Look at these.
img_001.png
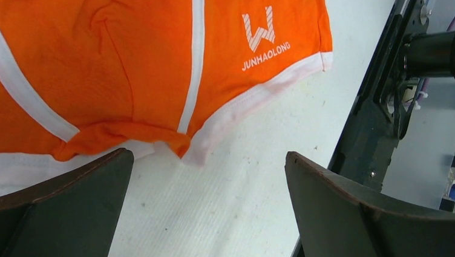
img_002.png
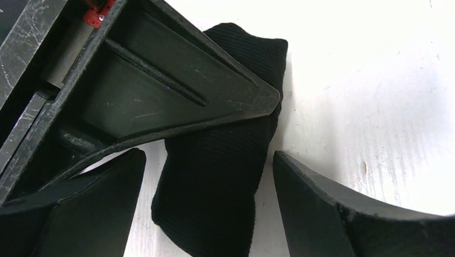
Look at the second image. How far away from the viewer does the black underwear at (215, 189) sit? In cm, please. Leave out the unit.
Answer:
11.7
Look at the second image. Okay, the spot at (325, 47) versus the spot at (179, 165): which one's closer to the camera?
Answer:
spot at (179, 165)
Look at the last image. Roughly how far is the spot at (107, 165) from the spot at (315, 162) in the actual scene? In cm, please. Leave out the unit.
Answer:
10.7
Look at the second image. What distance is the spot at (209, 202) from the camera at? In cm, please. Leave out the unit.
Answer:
11.7
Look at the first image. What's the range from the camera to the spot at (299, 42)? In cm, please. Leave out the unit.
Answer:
25.0
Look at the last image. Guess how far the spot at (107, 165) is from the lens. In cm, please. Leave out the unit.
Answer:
11.0
